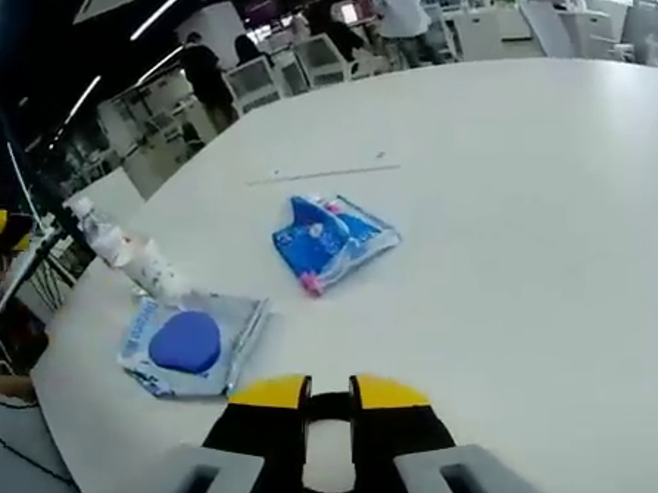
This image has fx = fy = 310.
1. A crop window starts centred on the image; to bring it closer to the blue disc, should it slide left or right?
[A] left [B] right
[A] left
2. If the picture were mirrored top-to-bottom, would the blue packet at (333, 237) then sit nearer the top edge than the blue disc?
[A] yes [B] no
[B] no
3. Which side of the blue disc do I nudge, right or left, so it ends up closer to the middle of the image?
[A] left [B] right
[A] left
